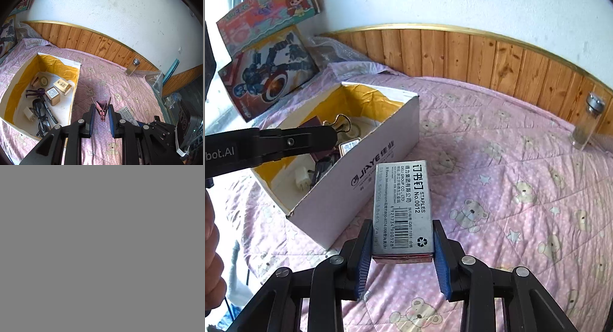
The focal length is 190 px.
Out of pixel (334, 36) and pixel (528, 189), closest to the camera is pixel (528, 189).
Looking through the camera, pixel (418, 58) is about 64 centimeters away.
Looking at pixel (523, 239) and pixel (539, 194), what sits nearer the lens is pixel (523, 239).
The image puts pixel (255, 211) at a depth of 30 centimeters.
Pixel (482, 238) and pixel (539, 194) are 17 centimeters apart.
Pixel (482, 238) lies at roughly 26 centimeters from the camera.
